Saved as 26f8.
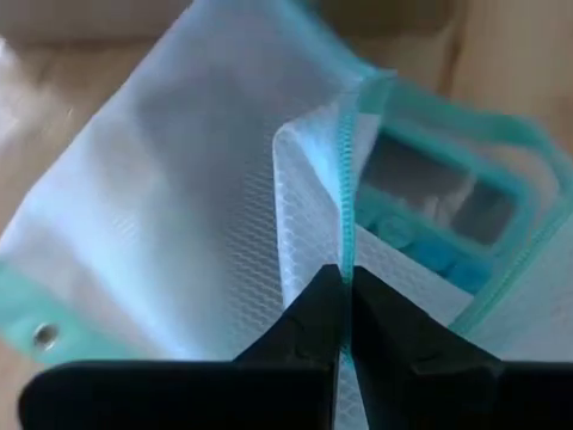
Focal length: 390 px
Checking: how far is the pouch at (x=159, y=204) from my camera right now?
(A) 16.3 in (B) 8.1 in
B
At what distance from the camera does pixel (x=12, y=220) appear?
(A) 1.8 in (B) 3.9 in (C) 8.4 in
C
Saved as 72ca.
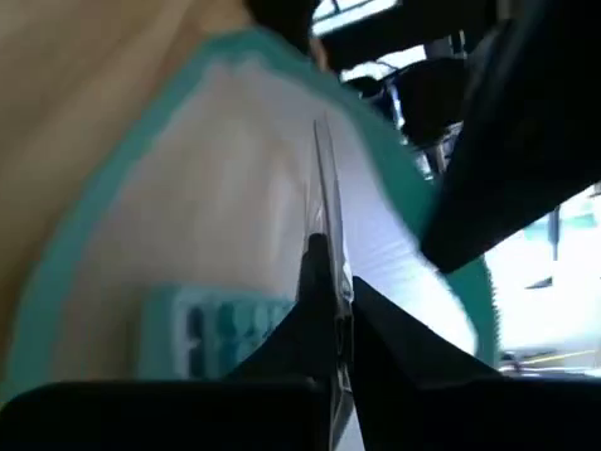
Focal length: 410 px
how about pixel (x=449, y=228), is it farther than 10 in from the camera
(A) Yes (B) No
B
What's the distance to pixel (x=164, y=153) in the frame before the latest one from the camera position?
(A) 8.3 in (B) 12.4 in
A
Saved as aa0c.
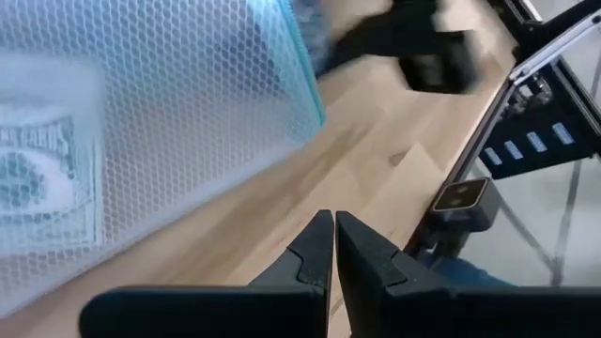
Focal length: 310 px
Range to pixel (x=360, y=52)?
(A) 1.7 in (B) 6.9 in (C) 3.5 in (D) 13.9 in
B
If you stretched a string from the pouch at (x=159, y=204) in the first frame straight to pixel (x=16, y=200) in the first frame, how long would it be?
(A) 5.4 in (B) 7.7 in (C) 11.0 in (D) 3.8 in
D
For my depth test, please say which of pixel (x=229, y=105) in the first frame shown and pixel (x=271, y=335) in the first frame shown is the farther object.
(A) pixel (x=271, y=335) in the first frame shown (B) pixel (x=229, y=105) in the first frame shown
B
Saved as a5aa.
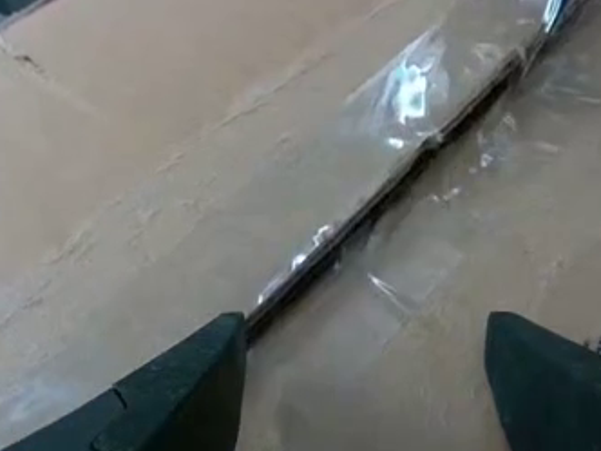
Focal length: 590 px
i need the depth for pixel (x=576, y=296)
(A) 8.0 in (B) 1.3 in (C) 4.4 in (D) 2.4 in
C
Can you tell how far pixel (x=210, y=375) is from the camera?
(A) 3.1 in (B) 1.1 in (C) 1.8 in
A
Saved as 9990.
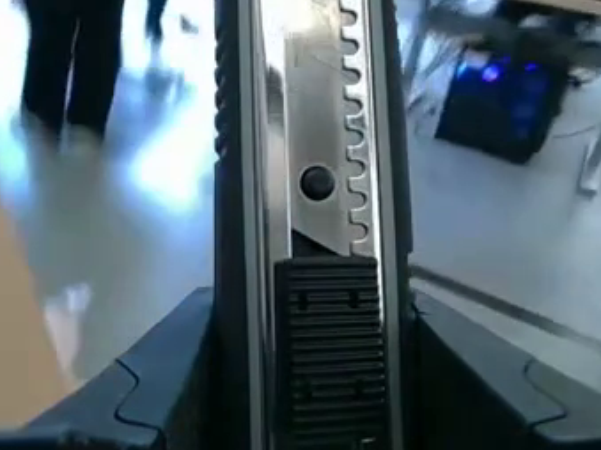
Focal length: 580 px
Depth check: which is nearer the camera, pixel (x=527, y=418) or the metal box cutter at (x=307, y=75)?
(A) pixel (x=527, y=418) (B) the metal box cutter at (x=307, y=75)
A
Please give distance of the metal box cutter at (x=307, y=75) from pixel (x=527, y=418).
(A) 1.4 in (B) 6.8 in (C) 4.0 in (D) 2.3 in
D
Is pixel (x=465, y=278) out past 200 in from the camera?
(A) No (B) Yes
A
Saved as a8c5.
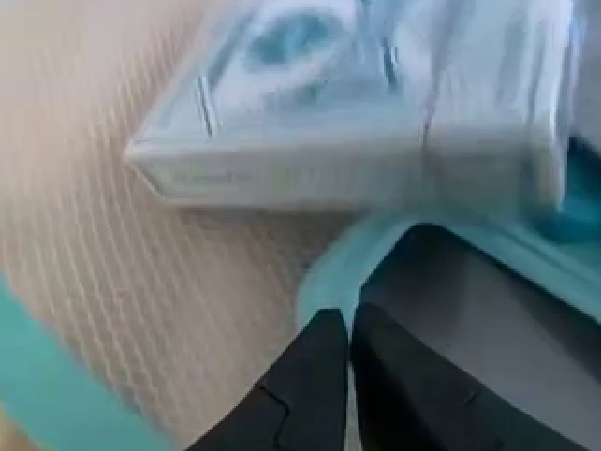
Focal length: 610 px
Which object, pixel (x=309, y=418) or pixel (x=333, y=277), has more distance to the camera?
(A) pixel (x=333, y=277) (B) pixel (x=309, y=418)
A
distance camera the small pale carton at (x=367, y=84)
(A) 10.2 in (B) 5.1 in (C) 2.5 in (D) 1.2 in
B
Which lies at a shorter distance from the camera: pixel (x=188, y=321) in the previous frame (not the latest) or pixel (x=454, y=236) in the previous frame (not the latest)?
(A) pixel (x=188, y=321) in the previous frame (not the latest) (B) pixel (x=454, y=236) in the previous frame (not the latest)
A
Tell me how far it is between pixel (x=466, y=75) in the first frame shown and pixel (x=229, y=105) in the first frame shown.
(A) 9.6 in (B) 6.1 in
B
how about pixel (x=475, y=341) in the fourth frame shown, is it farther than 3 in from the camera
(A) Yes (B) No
A
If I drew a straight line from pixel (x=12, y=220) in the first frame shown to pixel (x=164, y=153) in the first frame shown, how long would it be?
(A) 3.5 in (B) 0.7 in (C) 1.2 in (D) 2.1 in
A
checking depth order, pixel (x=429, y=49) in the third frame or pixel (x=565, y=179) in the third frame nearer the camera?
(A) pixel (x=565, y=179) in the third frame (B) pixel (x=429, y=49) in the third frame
B
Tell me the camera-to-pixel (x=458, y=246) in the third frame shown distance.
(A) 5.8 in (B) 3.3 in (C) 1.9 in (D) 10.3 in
D
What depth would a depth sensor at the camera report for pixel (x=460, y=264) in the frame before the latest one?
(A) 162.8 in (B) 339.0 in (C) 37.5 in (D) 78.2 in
D
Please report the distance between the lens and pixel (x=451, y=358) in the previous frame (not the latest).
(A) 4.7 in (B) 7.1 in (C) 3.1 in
C
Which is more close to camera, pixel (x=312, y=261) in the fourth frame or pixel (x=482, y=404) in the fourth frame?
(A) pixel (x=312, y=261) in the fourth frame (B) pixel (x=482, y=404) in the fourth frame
B
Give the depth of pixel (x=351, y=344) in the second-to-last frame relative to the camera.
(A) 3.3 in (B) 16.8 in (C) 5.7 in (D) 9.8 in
A
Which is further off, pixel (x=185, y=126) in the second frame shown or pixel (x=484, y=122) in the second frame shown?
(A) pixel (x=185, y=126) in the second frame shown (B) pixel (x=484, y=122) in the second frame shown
A
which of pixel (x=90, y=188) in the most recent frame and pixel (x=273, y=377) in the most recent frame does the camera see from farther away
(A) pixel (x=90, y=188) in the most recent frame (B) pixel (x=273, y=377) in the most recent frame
A
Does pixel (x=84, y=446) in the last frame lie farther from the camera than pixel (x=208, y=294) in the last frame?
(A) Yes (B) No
B
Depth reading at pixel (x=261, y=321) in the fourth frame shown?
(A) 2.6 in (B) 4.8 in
B
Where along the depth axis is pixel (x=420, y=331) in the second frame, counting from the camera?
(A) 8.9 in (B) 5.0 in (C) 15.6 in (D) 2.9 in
D
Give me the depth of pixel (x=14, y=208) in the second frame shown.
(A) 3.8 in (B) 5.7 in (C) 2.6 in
B
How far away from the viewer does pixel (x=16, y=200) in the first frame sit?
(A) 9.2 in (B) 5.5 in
A
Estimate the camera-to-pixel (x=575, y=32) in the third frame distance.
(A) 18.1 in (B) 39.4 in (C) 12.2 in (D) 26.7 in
A
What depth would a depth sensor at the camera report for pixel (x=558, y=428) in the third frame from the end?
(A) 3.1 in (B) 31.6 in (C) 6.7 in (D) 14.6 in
A
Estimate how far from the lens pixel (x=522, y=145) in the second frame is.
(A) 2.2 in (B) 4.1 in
B
